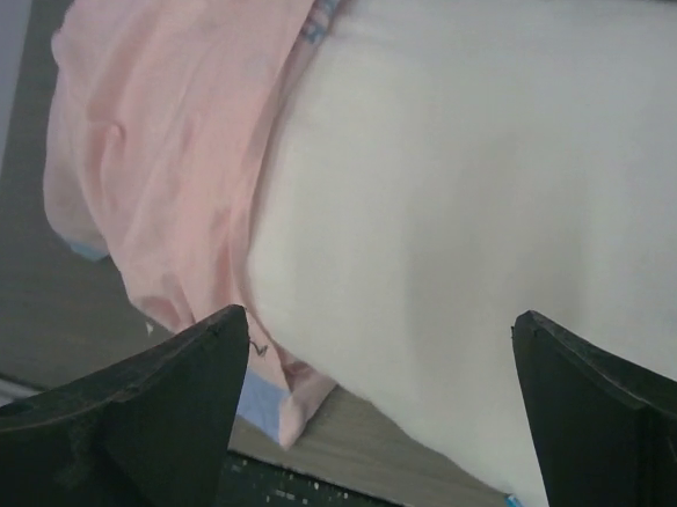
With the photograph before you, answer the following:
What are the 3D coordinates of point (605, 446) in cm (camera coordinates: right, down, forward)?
(4.6, 3.4, 8.2)

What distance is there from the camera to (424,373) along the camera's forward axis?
0.260 metres

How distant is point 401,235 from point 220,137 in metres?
0.110

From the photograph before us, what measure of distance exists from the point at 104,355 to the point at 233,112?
17.73 inches

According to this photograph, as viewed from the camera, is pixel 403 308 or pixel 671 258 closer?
pixel 671 258

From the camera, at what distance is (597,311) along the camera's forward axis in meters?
0.210

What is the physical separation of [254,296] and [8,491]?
0.794ft

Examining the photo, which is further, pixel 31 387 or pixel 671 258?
pixel 31 387

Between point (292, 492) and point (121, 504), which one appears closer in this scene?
point (121, 504)

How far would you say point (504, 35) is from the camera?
239 mm

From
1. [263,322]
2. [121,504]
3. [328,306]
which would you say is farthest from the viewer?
[263,322]

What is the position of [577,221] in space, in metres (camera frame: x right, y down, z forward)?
(0.106, -0.014, 0.212)

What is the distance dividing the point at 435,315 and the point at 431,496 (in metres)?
0.244

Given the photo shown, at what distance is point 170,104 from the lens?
29.8cm

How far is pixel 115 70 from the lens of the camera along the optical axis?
0.329 metres

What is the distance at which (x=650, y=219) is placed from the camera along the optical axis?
201 millimetres

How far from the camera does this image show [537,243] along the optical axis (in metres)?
0.219

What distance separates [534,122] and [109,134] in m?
0.251

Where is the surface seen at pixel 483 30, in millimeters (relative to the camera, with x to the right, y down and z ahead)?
(73, -111, 243)

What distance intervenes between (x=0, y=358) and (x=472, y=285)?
68.5 centimetres

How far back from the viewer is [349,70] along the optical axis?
0.259 metres

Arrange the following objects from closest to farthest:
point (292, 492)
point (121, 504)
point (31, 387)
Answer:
point (121, 504)
point (292, 492)
point (31, 387)

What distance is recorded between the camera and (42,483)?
64 millimetres
